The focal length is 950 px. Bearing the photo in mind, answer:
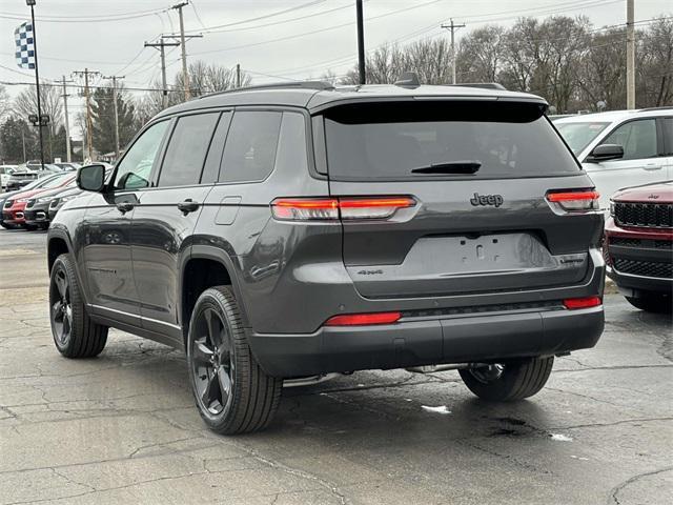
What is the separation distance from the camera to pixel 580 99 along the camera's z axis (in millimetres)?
75312

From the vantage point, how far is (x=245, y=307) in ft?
15.6

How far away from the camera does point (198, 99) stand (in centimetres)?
606

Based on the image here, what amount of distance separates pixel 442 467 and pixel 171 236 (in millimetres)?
2129

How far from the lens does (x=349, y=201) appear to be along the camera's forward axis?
14.5ft

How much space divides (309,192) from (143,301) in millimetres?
2109

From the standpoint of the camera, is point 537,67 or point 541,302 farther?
point 537,67

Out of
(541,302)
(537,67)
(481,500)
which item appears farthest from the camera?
(537,67)

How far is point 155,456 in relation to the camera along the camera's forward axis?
4.79 metres

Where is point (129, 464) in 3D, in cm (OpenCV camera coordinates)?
(-102, 104, 466)

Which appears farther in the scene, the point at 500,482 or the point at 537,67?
the point at 537,67

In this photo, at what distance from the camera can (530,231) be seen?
479 cm

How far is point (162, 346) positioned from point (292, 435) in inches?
124

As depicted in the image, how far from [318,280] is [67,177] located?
23135 millimetres

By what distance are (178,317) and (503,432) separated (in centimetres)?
201

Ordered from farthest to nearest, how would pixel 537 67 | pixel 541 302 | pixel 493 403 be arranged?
pixel 537 67
pixel 493 403
pixel 541 302

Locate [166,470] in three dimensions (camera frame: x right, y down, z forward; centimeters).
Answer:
(-82, 105, 454)

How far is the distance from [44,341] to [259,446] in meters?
4.11

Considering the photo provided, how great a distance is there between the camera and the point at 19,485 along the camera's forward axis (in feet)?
14.4

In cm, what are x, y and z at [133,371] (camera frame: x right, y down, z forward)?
(-150, 88, 699)

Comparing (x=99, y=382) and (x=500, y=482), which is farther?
(x=99, y=382)

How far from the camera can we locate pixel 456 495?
13.5ft

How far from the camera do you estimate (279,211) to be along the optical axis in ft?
15.0
